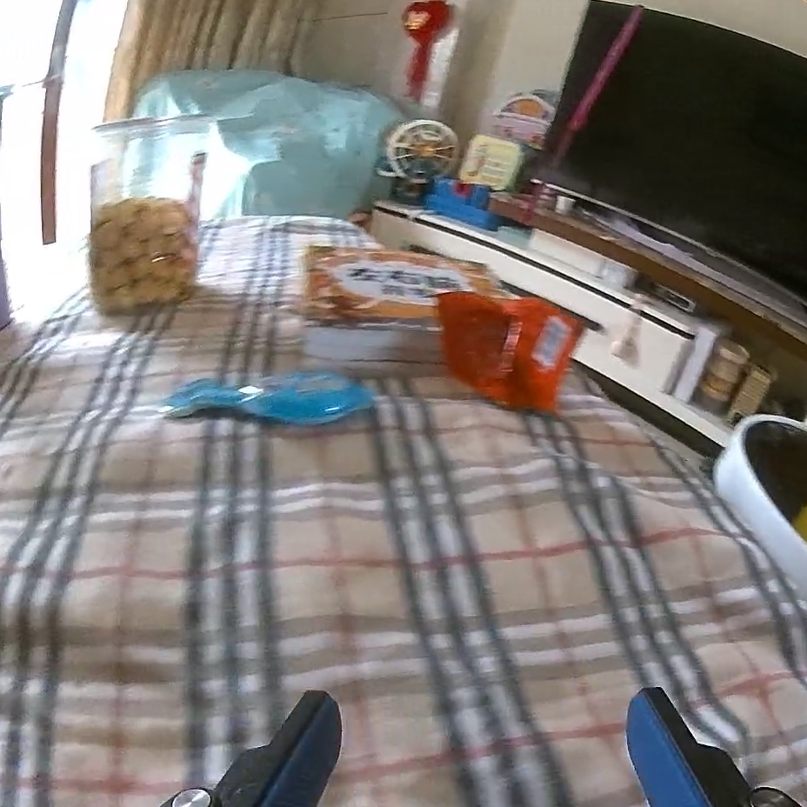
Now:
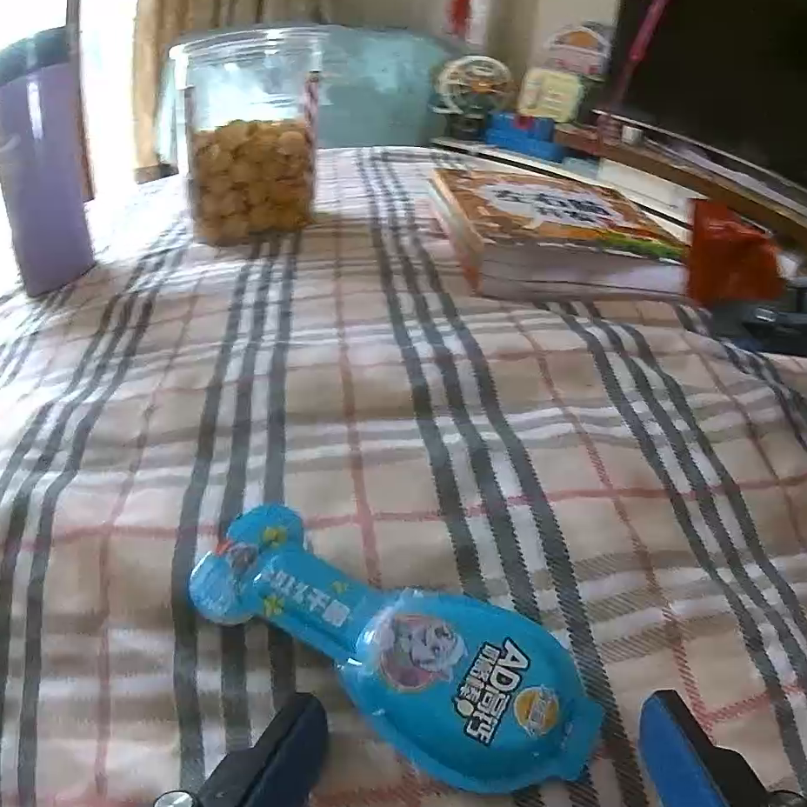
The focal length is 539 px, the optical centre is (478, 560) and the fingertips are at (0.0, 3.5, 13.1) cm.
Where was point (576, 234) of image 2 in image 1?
[409, 312]
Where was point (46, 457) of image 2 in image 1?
out of view
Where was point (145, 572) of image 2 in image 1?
out of view
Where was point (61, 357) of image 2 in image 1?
out of view
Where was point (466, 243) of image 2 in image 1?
[302, 324]
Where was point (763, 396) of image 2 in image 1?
[539, 468]
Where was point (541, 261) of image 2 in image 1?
[362, 340]
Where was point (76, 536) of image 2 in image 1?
out of view
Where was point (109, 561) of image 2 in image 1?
out of view
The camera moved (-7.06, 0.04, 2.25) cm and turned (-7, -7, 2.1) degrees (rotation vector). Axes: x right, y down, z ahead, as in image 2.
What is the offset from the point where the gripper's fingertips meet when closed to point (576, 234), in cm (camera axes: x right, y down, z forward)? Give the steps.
Match in image 1: (409, 312)
Lens distortion: too large to triangulate
Depth ~ 26.8 cm
Right of the camera ~ 5.7 cm
Down from the camera ~ -19.0 cm
From the fingertips = (right, down, depth) - fingertips = (5.7, -19.0, 26.8) - (0.0, 3.5, 13.1) = (5.7, -22.5, 13.7) cm
Between the fingers? no
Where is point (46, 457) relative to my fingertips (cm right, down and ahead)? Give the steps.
Match in image 1: out of view, so can't triangulate
Depth ~ 14.6 cm
Right of the camera ~ -15.7 cm
Down from the camera ~ -3.7 cm
From the fingertips = (right, down, depth) - fingertips = (-15.7, -3.7, 14.6) - (0.0, 3.5, 13.1) = (-15.7, -7.2, 1.5) cm
Between the fingers? no
